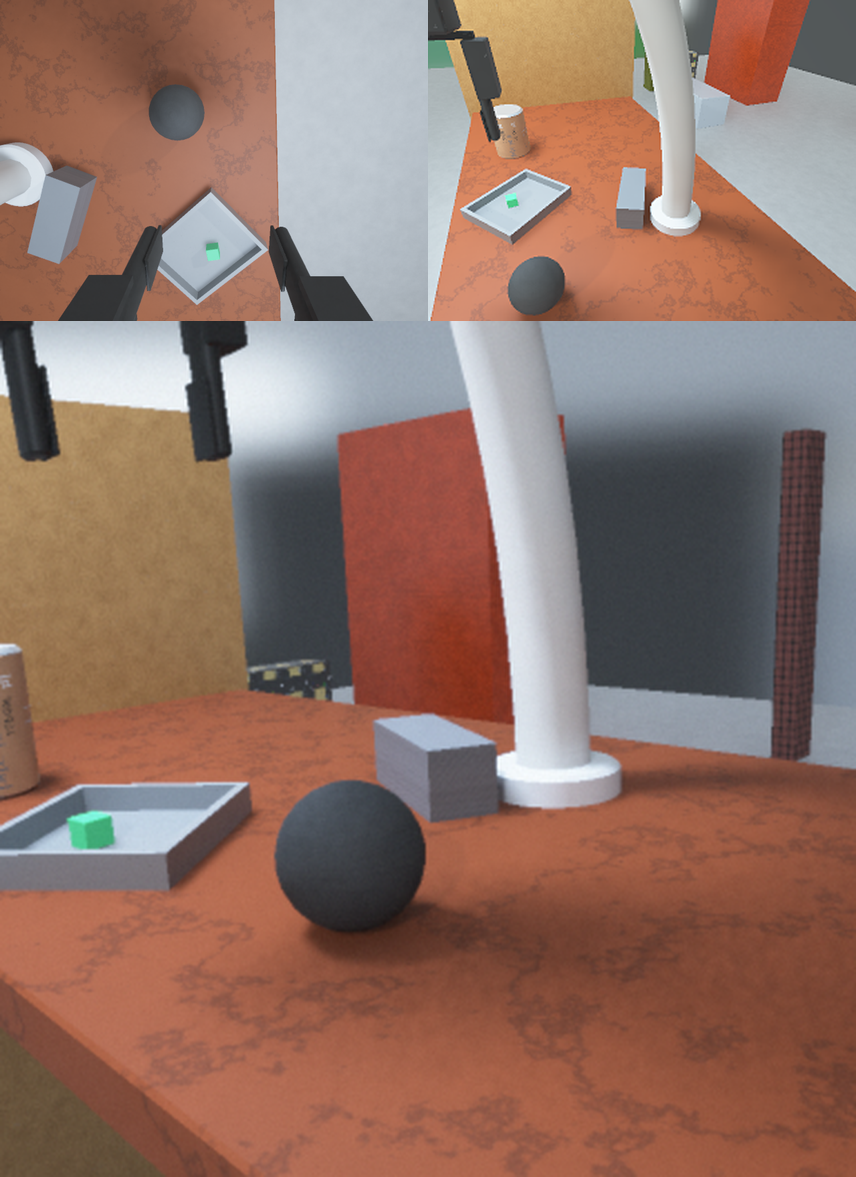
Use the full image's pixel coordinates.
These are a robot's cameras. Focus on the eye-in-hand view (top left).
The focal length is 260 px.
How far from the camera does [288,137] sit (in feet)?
3.551

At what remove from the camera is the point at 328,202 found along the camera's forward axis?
1.146 m

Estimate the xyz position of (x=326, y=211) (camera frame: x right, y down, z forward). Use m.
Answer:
(0.507, 0.230, 1.157)

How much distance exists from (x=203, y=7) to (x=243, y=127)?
0.155 metres

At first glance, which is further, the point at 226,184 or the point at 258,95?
the point at 226,184

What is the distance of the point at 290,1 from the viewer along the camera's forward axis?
0.957 m

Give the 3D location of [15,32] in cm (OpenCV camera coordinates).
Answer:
(-25.3, -16.3, 32.8)

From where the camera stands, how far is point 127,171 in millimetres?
369

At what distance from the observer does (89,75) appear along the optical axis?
338mm

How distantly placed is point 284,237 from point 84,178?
30.4 centimetres

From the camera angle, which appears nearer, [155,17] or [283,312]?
[155,17]

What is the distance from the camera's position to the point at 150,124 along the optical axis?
0.351 m

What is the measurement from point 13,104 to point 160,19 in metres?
0.232

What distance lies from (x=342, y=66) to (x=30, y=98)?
103.7 cm

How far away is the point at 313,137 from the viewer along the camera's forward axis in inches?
42.45

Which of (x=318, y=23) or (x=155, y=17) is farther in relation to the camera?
(x=318, y=23)

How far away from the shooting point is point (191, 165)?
36.3 cm

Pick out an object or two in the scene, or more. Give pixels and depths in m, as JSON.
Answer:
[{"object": "tray", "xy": [193, 242], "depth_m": 0.389}, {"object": "block", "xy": [213, 251], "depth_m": 0.372}, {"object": "ball", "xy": [176, 112], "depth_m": 0.280}]
